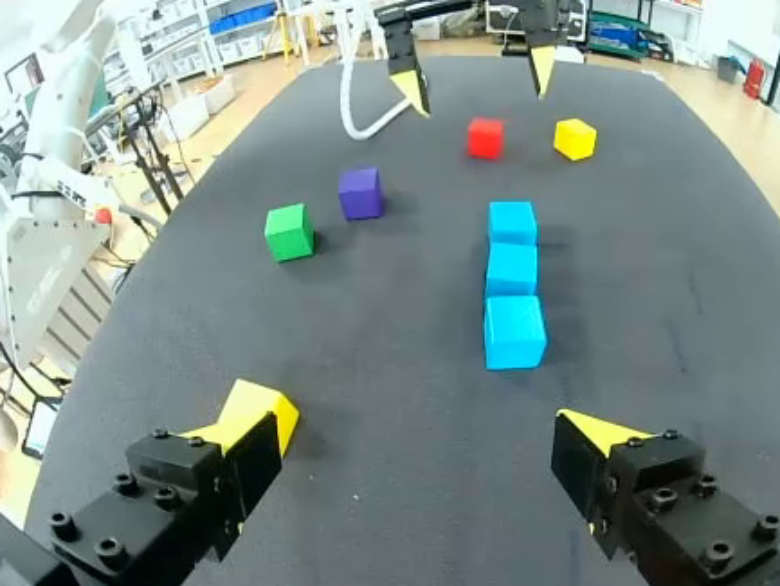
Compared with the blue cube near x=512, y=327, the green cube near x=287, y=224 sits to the left in the photo.
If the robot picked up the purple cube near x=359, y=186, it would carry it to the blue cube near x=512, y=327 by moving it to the right in the frame.
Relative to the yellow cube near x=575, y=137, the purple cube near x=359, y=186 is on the left in the image.
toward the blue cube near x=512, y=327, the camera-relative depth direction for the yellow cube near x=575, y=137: closer
